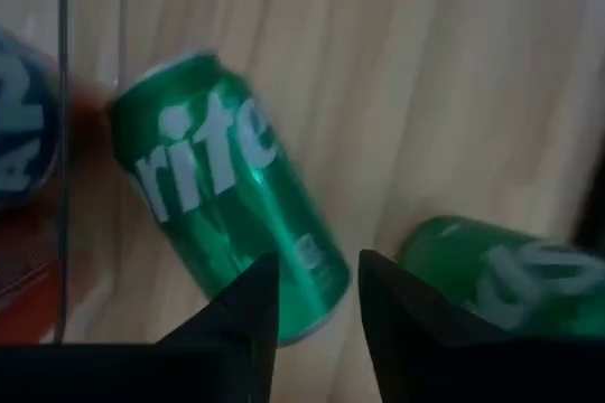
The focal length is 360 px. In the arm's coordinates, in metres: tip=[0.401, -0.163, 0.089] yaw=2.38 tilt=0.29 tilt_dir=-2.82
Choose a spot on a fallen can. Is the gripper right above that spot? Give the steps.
Fallen can: at (227, 191)
Where the gripper would land: (292, 240)
Gap right in the picture ≈ -0.024 m
Gap up in the picture ≈ 0.020 m
Picture right, in the arm's axes = (cos(yaw), sin(yaw)) = (cos(2.38), sin(2.38)) = (-0.724, 0.690)
Picture up, in the arm's axes = (-sin(yaw), cos(yaw)) = (-0.690, -0.724)
Move = gap right × picture right + gap up × picture up = -0.024 × (-0.724, 0.690) + 0.020 × (-0.690, -0.724) = (0.004, -0.031) m
Target = tip + move = (0.401, -0.163) + (0.004, -0.031) = (0.405, -0.194) m
Length of the move = √(0.004² + (-0.031)²) = 0.031 m
Lined up (within 0.02 m)? 0.031 ≥ 0.02, so no
